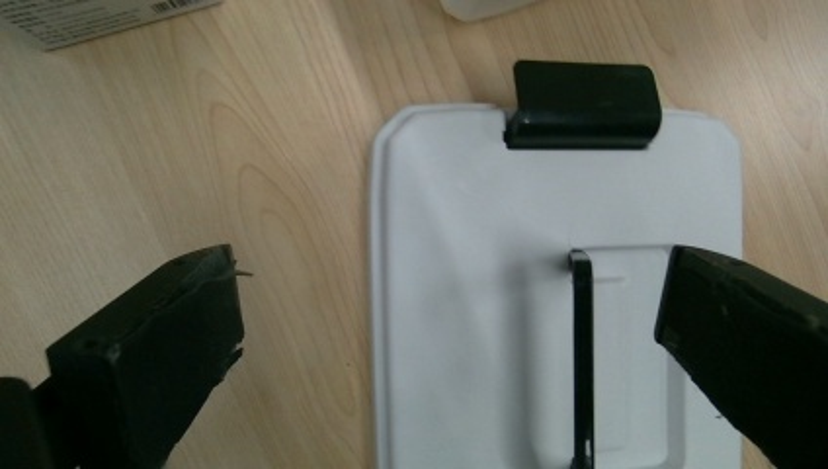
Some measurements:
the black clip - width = 3.5cm
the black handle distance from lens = 18.1cm
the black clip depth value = 17.5cm
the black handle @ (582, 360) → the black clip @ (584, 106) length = 10.7cm
